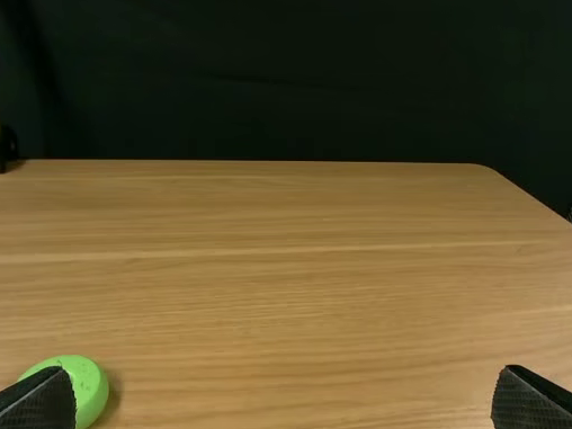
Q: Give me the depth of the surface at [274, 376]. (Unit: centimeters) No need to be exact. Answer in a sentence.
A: From the look of it, the surface at [274, 376] is 29 centimetres from the camera.
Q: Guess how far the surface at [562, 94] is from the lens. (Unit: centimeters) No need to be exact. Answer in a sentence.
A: The z-distance from the camera to the surface at [562, 94] is 75 centimetres.
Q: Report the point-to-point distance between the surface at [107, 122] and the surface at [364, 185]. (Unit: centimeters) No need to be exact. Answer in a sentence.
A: A string stretched from the surface at [107, 122] to the surface at [364, 185] would measure 40 centimetres.
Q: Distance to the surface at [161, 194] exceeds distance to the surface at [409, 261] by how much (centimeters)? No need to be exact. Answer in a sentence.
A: With the surface at [409, 261] set to zero depth, the surface at [161, 194] sits at 8 centimetres.
